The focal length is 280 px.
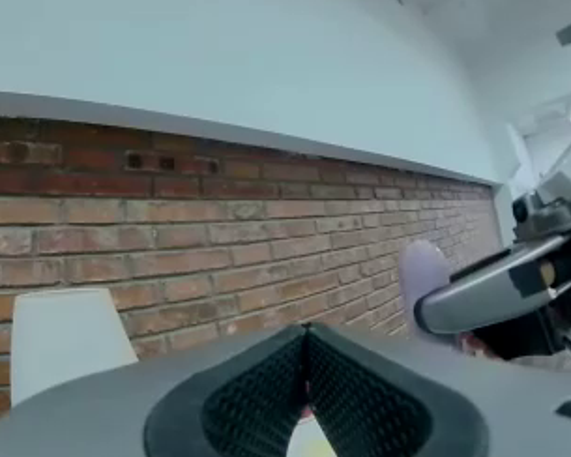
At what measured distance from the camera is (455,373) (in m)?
0.069

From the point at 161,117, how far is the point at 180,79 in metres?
0.095

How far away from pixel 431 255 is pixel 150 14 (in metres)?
0.718

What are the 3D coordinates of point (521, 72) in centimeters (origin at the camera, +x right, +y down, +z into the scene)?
(252.1, -163.0, 215.8)

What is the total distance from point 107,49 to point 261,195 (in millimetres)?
515

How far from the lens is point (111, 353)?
0.358m

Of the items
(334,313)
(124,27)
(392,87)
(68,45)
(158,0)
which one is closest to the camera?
(68,45)

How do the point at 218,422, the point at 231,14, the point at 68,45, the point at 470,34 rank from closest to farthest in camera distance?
the point at 218,422 < the point at 68,45 < the point at 231,14 < the point at 470,34

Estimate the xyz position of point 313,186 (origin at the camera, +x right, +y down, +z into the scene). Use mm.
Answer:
(92, -139, 923)

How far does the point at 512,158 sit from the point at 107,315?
3359 mm

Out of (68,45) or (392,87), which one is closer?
(68,45)

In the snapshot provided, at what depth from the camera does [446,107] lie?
5.357 ft

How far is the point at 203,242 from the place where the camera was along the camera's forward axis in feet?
2.193

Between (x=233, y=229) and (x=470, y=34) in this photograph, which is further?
(x=470, y=34)

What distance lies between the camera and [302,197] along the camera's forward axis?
0.883 metres

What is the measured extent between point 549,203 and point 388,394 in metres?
0.194

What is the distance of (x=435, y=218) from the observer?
146.8 cm

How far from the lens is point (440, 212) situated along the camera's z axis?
5.055 feet

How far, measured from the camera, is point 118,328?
1.315 feet

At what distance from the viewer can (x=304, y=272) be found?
0.838 m

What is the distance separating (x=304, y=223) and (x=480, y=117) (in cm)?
265.6

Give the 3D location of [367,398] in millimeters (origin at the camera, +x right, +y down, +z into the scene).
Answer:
(23, 50, 76)

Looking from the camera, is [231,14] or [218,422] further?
[231,14]
